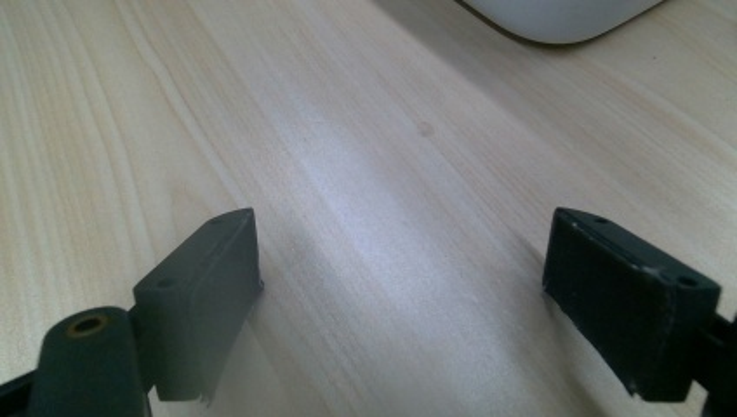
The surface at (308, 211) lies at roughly 11 centimetres from the camera.
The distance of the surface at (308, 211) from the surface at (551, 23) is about 11 centimetres.
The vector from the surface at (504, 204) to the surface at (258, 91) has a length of 10 centimetres.
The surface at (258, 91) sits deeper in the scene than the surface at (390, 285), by 4 centimetres.
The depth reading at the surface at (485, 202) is 11 centimetres.
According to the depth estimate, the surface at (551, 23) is 14 centimetres from the camera.
